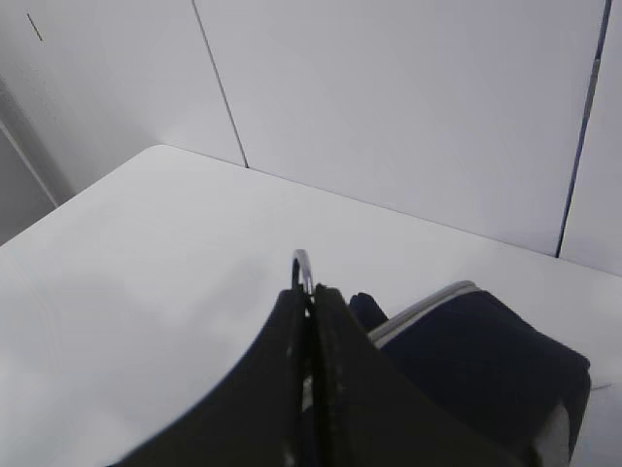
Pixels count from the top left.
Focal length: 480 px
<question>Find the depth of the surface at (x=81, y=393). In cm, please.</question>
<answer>44.2 cm</answer>
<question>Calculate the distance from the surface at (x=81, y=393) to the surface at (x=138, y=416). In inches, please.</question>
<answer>2.8 in</answer>
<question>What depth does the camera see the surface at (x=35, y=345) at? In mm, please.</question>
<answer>503 mm</answer>
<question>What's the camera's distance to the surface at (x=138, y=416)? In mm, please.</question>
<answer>412 mm</answer>
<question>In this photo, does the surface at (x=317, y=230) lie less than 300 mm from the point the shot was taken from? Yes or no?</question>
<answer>No</answer>
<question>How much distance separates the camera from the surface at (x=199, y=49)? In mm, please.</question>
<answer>603 mm</answer>
